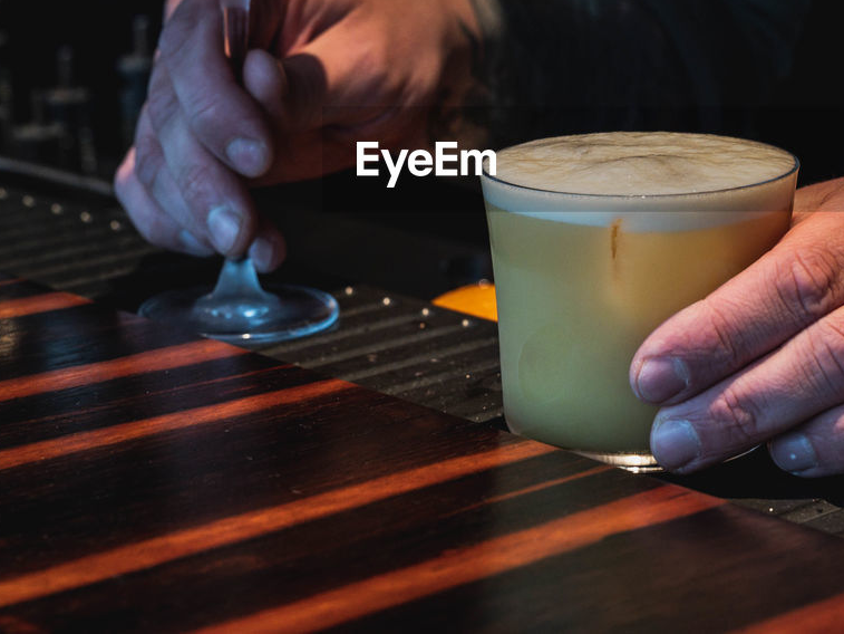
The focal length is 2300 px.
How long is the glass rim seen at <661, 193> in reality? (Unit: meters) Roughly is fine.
0.08 m, roughly.

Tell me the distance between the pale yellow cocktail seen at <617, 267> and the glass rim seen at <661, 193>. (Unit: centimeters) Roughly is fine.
It's about 2 cm.

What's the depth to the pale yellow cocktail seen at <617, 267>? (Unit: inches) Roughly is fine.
Maybe 23 in.

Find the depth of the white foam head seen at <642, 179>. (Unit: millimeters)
It's 585 mm away.

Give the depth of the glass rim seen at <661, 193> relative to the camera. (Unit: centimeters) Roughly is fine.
The camera is 57 cm from the glass rim seen at <661, 193>.

